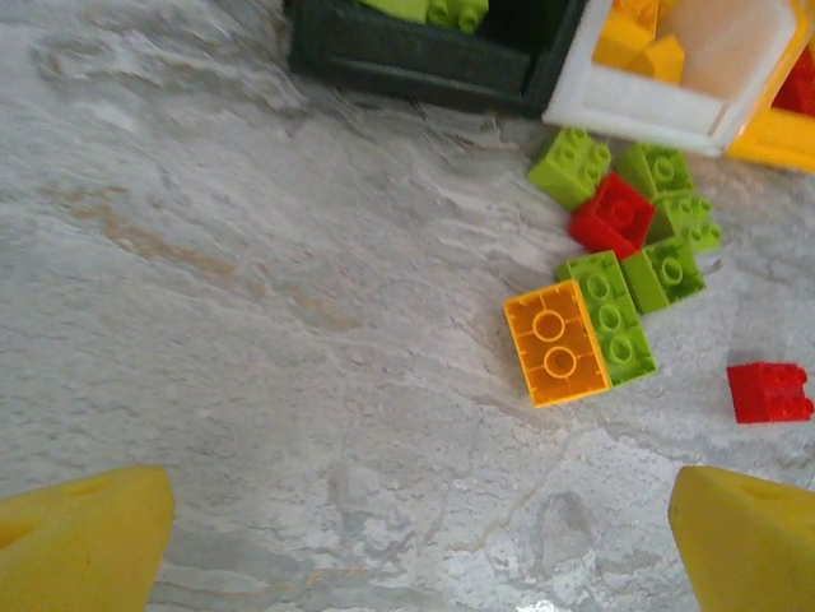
Estimate the actual length of the orange lego. Give it in centimeters. A rough figure will do.
=> Around 5 centimetres
Does a 5 centimetres opening suffice to grasp the orange lego across its width? (Y/N)
=> Y
The orange lego — depth in centimeters? A rough figure will do.
=> Around 22 centimetres
